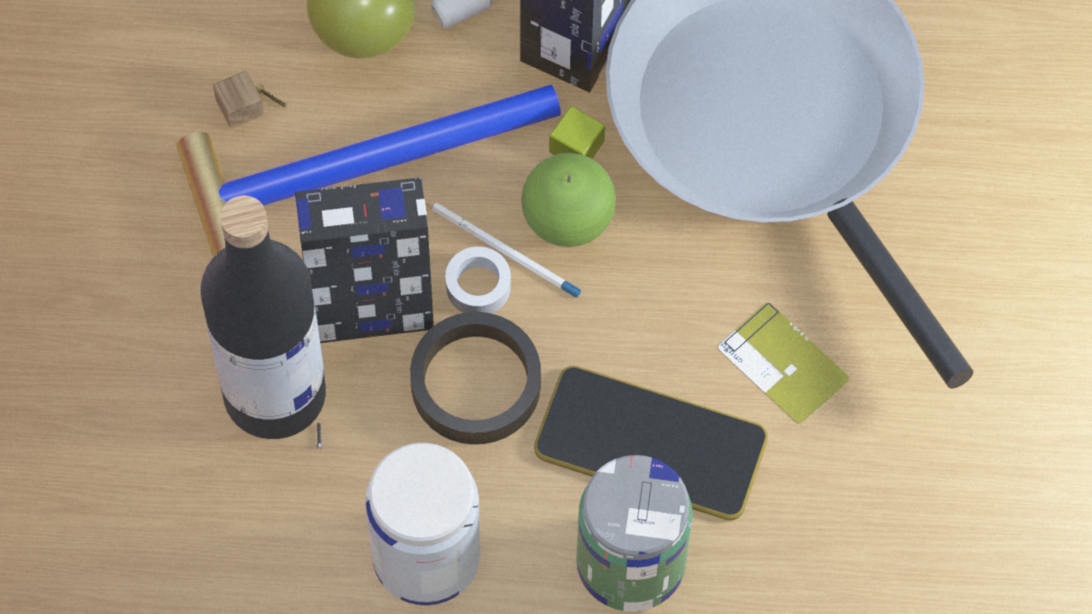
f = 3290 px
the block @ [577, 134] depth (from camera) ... 8 feet
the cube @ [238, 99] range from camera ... 8 feet
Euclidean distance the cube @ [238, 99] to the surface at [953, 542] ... 2 feet
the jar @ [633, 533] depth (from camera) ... 7 feet
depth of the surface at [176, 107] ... 8 feet
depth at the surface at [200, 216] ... 8 feet
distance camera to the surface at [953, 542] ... 8 feet
